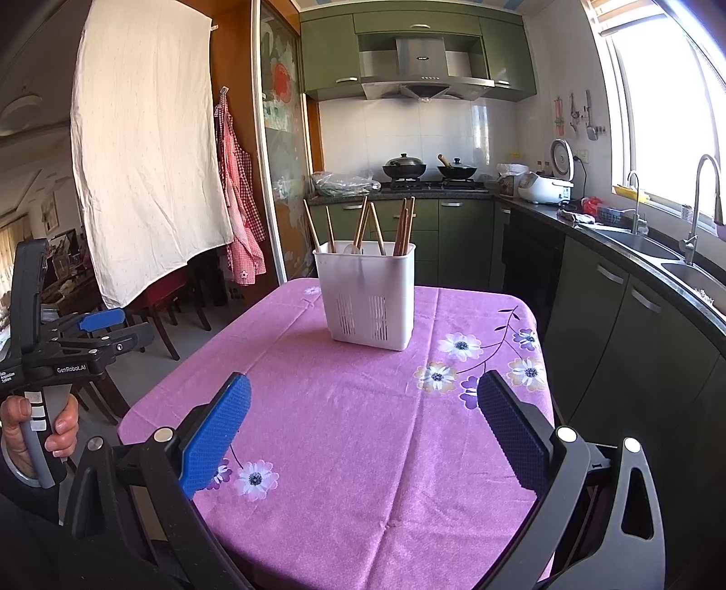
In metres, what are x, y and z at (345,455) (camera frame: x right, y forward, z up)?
(-0.017, 0.275, -0.173)

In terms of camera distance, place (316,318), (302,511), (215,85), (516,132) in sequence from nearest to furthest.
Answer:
(302,511), (316,318), (215,85), (516,132)

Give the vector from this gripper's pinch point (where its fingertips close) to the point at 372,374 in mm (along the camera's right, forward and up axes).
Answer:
(16, 264, -72)

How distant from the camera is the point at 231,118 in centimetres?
112.0

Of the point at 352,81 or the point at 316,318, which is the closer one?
the point at 316,318

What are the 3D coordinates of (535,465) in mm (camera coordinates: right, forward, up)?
(52, 60, -49)

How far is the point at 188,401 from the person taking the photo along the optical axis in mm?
350

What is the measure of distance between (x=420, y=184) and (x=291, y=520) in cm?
205.1

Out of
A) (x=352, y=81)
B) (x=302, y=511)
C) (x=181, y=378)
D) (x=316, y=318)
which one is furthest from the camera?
(x=352, y=81)

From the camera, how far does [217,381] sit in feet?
1.293

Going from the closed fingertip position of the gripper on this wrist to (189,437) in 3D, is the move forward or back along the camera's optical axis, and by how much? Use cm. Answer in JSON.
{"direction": "back", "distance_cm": 6.3}

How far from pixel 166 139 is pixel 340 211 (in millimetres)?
1216

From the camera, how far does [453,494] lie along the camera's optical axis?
0.709ft

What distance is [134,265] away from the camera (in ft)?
2.595

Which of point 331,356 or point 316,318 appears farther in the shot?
point 316,318

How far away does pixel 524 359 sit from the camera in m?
0.374

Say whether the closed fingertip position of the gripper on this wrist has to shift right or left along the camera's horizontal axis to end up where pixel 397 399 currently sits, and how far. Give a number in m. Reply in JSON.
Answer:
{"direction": "right", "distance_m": 0.046}

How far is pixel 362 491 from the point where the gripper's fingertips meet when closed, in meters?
0.188

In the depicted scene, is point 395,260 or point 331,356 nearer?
point 395,260

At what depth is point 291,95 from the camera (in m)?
1.435

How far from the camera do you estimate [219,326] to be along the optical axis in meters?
1.936

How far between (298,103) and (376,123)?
68.5cm

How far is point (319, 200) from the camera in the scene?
5.937 ft

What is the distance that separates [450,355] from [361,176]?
195.1 centimetres

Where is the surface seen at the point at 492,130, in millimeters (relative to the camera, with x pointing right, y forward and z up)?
(1114, 1866, 1427)

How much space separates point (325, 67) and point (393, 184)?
1.044 metres

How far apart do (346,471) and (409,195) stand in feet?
5.666
